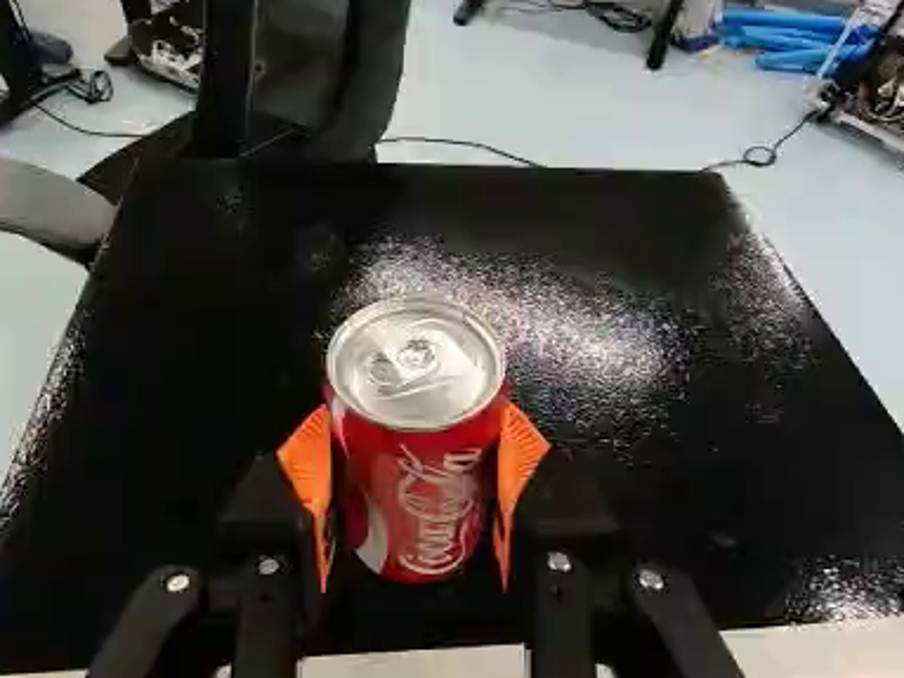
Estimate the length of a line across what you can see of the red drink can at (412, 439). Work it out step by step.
Actual span ≈ 4.9 cm
Opposite edges: (338, 439), (496, 439)
Apparent span = 496 - 338 = 158 px
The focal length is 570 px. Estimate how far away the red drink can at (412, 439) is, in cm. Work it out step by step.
Distance from the camera = focal length · actual span / apparent span = 570 · 4.9 / 158 = 17.7 cm
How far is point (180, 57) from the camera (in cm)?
188.2
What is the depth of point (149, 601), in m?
0.12
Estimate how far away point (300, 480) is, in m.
0.15
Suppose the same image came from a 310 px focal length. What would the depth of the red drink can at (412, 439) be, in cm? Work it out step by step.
Distance from the camera = focal length · actual span / apparent span = 310 · 4.9 / 158 = 9.6 cm
